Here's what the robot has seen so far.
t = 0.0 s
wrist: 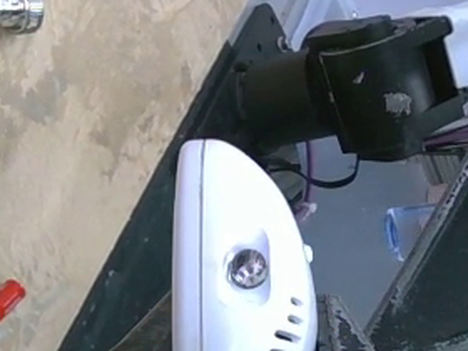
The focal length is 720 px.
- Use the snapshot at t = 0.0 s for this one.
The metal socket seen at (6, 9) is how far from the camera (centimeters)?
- It's about 32.2cm away.
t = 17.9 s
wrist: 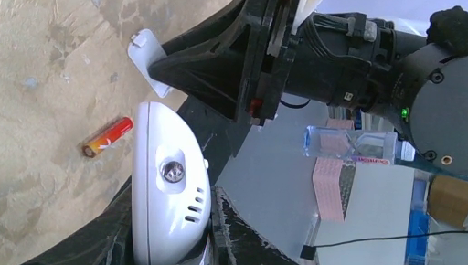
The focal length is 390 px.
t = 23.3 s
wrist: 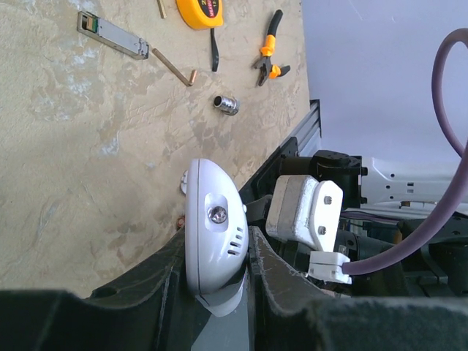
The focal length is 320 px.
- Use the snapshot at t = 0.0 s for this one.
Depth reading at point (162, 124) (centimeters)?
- Approximately 43.5cm.
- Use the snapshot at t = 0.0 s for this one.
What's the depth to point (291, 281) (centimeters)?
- Its depth is about 10.0cm.
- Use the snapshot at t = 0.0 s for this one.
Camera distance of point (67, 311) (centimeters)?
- I'd estimate 34.4cm.
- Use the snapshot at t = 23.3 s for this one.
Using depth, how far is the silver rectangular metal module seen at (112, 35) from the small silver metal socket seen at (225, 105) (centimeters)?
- I'd say 16.0cm.
